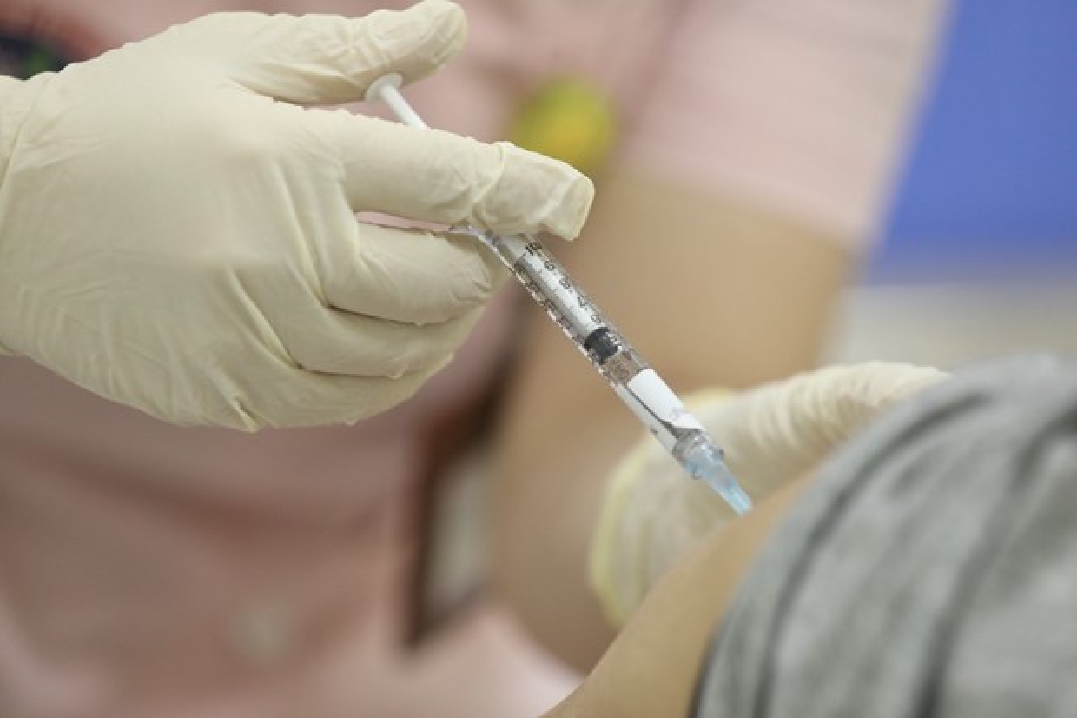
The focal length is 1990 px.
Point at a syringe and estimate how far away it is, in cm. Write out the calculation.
Position in the image: (596, 339)
Edge pixels: (374, 82), (746, 510)
Span in pixels = √((746 − 374)² + (510 − 82)²) = 567 px
True span ≈ 13.6 cm
Depth = focal length × true span / span in pixels = 1990 × 13.6 / 567 = 47.7 cm
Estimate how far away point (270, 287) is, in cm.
45.5
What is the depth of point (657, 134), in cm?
66.3
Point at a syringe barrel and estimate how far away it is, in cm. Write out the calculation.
Position in the image: (565, 305)
Edge pixels: (473, 228), (633, 376)
Span in pixels = √((633 − 473)² + (376 − 228)²) = 218 px
True span ≈ 5.3 cm
Depth = focal length × true span / span in pixels = 1990 × 5.3 / 218 = 48.4 cm
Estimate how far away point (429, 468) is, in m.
0.672
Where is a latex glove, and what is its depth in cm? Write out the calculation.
Position in the image: (754, 459)
Edge pixels: (591, 564), (935, 369)
Span in pixels = √((935 − 591)² + (564 − 369)²) = 395 px
True span ≈ 9.9 cm
Depth = focal length × true span / span in pixels = 1990 × 9.9 / 395 = 49.9 cm
